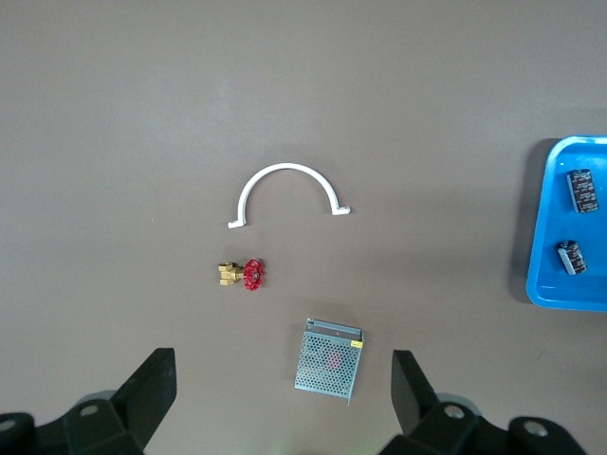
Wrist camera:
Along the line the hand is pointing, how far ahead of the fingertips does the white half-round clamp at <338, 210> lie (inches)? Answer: 17 in.
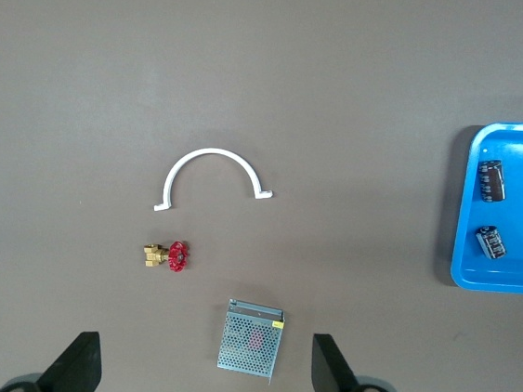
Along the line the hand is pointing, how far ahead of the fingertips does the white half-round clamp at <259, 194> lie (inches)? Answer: 17 in.
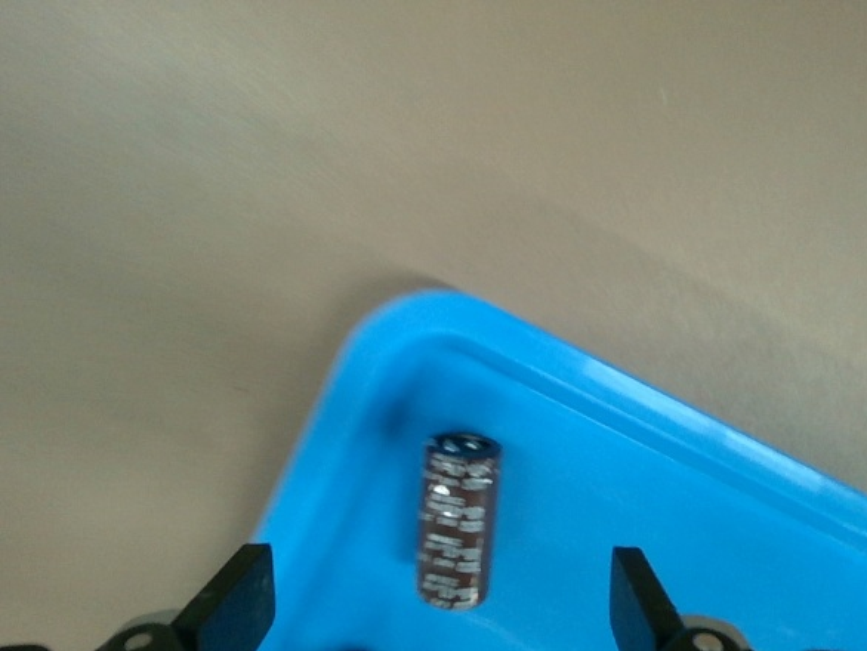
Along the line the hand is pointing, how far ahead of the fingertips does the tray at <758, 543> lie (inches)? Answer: 3 in.
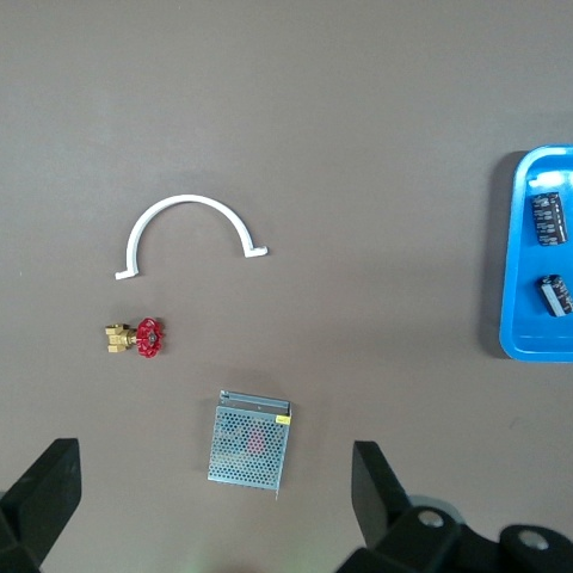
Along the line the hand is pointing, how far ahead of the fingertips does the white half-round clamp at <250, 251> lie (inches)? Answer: 17 in.
